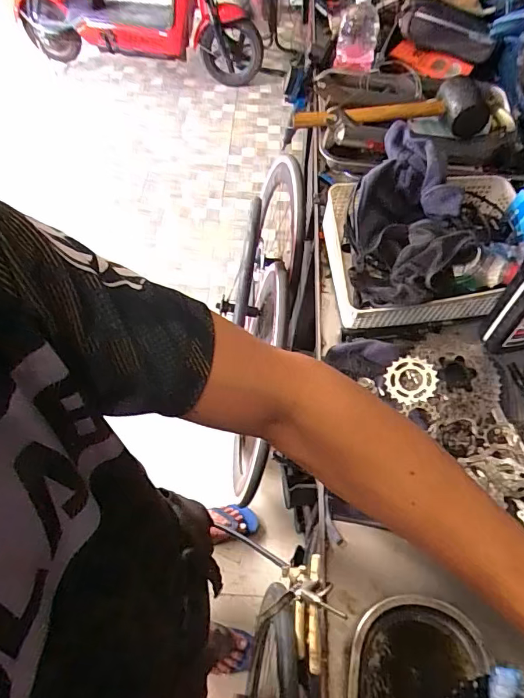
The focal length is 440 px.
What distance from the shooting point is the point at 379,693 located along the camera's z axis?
47.8 cm

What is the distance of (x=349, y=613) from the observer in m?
0.509

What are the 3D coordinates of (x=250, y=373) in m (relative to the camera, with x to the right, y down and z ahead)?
(-0.008, 0.017, 0.296)

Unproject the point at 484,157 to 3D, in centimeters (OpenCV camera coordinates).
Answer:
(40.6, -35.0, 80.3)

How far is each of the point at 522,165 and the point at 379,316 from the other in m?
0.419

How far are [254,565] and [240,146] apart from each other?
1.879 meters

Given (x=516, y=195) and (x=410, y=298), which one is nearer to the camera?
(x=410, y=298)

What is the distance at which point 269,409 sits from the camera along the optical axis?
306 mm

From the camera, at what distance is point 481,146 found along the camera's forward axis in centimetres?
79.0

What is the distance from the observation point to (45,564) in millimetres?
248

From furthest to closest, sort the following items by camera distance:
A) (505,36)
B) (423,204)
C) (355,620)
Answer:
(505,36), (423,204), (355,620)

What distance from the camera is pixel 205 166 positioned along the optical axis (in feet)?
7.198

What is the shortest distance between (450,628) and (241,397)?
0.413 metres

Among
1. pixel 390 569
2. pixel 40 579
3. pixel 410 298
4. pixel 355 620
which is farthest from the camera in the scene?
pixel 410 298

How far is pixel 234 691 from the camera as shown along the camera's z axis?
110.6 cm

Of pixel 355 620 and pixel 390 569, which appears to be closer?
pixel 355 620

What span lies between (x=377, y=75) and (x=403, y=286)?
0.513 meters

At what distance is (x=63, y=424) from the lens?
25.9cm

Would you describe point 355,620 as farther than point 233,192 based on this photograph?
No

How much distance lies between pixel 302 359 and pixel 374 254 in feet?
1.475

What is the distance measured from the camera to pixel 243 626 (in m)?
1.226

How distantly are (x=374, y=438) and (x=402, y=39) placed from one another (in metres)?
1.043

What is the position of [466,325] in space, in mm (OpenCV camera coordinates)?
(329, -38, 710)
